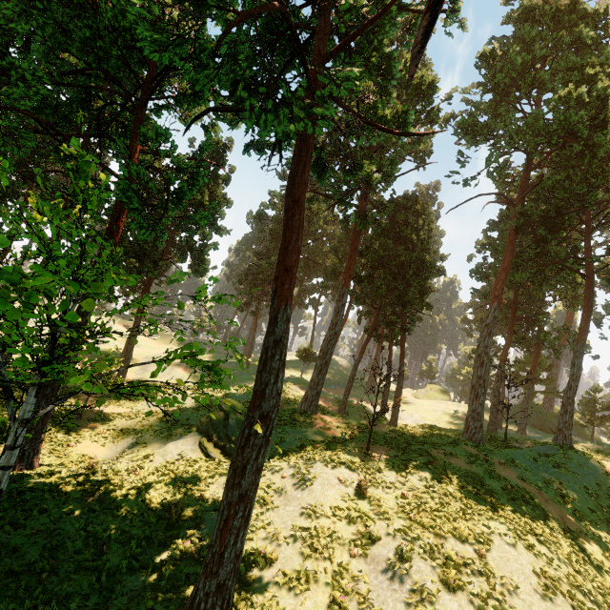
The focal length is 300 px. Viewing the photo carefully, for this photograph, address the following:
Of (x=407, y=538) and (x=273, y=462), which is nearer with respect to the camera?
(x=407, y=538)

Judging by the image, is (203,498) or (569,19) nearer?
(203,498)

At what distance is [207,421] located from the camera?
18000mm

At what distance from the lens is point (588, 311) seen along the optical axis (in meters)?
23.2

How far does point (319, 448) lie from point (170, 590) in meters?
9.32

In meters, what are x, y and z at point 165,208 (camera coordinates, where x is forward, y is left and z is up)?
(14.55, 6.66, 4.62)

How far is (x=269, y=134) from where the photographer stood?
744 centimetres

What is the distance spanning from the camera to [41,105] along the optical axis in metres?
16.3

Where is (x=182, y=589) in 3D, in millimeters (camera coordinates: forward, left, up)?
(8914, 3580, -8315)

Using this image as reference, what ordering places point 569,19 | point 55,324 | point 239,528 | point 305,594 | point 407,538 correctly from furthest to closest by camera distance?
point 569,19
point 407,538
point 305,594
point 239,528
point 55,324

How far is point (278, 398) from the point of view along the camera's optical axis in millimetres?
8789

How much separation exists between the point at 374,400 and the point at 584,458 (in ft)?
93.0

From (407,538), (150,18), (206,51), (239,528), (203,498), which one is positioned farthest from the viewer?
(206,51)

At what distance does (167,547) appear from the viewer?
1058 centimetres

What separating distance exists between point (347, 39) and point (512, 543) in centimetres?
1863

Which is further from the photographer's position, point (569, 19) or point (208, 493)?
point (569, 19)

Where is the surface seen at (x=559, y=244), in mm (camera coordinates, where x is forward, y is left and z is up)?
(29094, -24321, 5773)

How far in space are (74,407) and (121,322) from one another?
47.3 metres

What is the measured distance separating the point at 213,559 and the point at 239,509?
1340 millimetres

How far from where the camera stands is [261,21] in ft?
41.6

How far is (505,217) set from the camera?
3469 centimetres

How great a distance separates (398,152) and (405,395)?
142ft

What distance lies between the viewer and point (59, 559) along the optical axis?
9.61 meters
